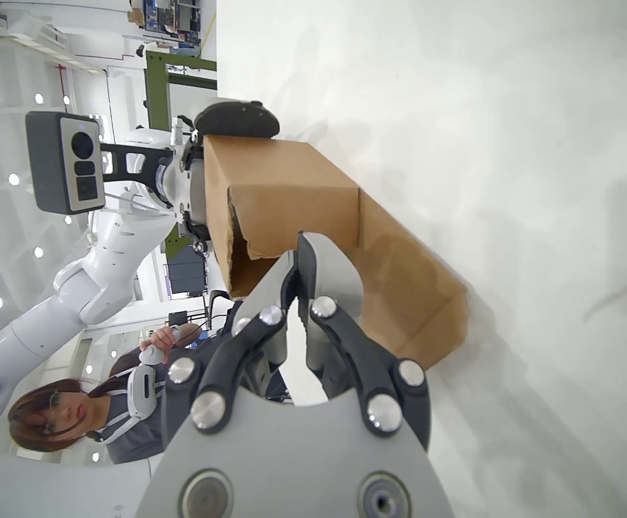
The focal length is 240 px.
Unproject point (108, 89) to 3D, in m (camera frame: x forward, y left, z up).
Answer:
(5.033, 4.541, 3.537)

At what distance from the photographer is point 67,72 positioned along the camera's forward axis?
4710 millimetres

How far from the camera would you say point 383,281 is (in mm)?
125

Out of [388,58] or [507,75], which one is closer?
[507,75]

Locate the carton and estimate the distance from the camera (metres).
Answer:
[288,197], 0.125 metres

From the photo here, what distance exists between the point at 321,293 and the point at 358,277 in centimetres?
1.6

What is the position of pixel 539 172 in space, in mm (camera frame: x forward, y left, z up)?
(65, -71, 21)

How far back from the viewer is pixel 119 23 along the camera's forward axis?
13.064 feet

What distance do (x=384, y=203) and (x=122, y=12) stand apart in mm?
6752

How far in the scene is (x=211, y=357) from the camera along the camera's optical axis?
0.237 ft

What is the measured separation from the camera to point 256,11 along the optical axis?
0.874ft

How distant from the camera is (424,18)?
0.091 meters

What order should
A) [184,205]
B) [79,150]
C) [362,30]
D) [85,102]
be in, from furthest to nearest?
[85,102], [184,205], [79,150], [362,30]

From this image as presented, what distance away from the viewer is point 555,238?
2.49 inches

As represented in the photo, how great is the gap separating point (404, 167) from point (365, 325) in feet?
0.305

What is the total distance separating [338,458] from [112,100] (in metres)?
7.597

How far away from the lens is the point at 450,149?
90 mm

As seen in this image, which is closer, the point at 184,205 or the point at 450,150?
the point at 450,150
